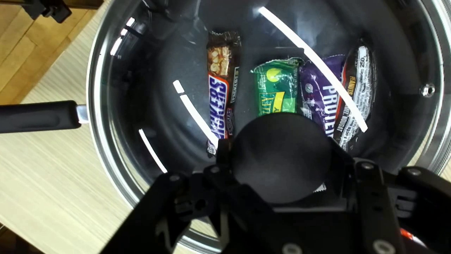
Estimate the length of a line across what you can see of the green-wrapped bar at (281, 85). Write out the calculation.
Physical size ~ 4.0 cm
Opposite edges: (256, 88), (298, 84)
Size in pixels = sqrt((298 - 256)**2 + (88 - 84)**2) = 42 px
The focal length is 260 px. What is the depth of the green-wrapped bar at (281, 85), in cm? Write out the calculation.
Distance = focal length * physical size / size in pixels = 260 * 4.0 / 42 = 24.8 cm
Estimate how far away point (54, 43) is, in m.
0.980
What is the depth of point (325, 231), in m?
0.084
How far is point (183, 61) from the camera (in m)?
0.269
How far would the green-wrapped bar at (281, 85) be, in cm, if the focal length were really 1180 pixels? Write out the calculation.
Distance = focal length * physical size / size in pixels = 1180 * 4.0 / 42 = 112.4 cm
